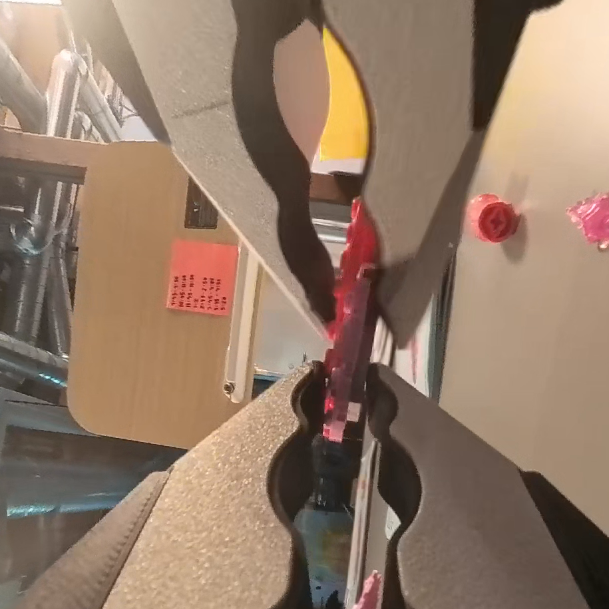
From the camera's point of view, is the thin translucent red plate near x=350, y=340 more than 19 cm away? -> nope
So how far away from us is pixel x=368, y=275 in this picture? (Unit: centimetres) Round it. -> 13
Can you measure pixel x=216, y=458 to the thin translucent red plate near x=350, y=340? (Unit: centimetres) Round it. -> 4
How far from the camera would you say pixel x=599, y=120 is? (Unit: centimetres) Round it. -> 16
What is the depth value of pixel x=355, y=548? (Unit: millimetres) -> 588
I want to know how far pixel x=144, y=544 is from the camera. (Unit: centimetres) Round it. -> 8
